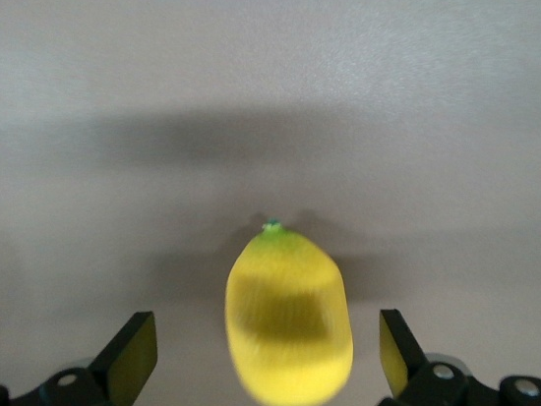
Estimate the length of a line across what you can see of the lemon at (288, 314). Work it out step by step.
True span: about 5.7 cm
Edge pixels: (225, 324), (346, 305)
Span in the image = sqrt((346 - 225)^2 + (324 - 305)^2) = 122 px
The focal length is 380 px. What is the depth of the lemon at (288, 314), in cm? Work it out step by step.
Depth = focal length * true span / span in the image = 380 * 5.7 / 122 = 17.8 cm
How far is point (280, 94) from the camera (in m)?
0.200
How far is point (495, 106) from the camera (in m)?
0.197
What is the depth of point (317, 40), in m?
0.194
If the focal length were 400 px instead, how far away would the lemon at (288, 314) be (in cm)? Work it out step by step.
Depth = focal length * true span / span in the image = 400 * 5.7 / 122 = 18.7 cm
